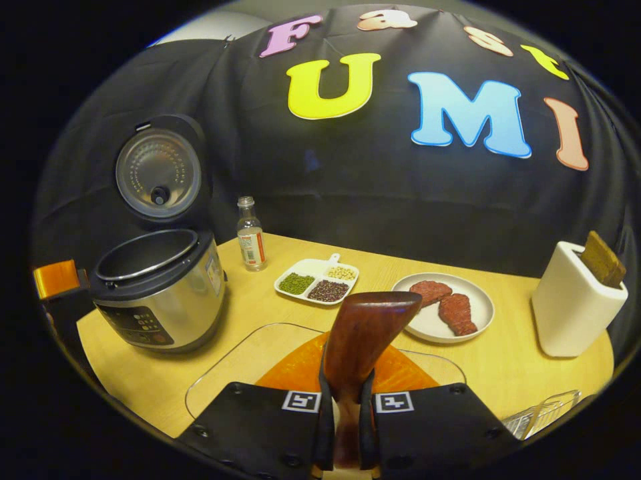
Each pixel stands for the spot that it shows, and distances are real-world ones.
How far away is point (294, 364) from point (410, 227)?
55.5 centimetres

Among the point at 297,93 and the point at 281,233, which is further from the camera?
the point at 281,233

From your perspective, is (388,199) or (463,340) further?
(388,199)

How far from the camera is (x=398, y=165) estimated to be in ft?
1.697

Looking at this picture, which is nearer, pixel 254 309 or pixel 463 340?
pixel 463 340

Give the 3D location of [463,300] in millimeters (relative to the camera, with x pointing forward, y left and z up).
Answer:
(317, -264, -129)

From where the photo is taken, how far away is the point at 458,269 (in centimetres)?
49.1

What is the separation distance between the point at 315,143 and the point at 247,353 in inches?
24.50

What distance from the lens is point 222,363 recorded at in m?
0.250

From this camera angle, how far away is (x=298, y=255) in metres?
0.609

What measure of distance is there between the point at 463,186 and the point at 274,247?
0.599m

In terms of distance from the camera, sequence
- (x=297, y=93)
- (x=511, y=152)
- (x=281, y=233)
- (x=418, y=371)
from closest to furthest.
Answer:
(x=418, y=371) → (x=511, y=152) → (x=297, y=93) → (x=281, y=233)

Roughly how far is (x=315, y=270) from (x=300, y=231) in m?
0.263

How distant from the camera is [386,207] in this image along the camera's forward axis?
577 mm

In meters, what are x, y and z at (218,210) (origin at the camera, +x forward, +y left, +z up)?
(0.752, 0.400, 0.130)

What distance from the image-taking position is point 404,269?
51.4 cm

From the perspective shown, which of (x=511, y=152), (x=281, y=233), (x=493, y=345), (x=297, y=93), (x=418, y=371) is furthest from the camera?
(x=281, y=233)

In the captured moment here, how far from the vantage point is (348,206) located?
24.59 inches

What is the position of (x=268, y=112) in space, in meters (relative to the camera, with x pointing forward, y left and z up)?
(0.601, 0.200, 0.499)

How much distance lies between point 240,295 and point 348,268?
25.8cm

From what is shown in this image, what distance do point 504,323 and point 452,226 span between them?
0.337 meters

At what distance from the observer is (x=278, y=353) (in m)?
0.279

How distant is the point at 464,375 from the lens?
190 millimetres
